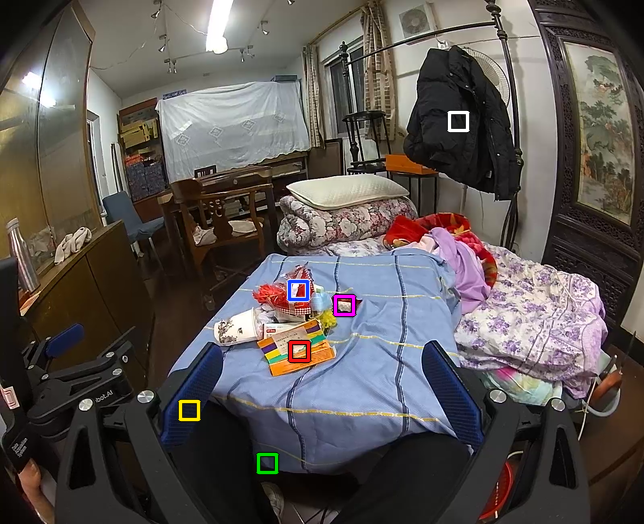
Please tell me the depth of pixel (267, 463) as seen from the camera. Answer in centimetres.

Approx. 39.6 cm

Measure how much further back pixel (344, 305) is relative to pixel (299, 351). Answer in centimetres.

Approx. 9.2 cm

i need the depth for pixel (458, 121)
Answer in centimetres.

Approx. 73.2 cm

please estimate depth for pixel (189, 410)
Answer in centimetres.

Approx. 7.8 cm

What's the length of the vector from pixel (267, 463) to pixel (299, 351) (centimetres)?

Approx. 27.8 cm

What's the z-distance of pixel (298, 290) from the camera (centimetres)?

Approx. 42.5 cm

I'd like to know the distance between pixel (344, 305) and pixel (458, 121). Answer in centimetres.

Approx. 86.2 cm

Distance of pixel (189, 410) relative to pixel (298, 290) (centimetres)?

Approx. 34.7 cm

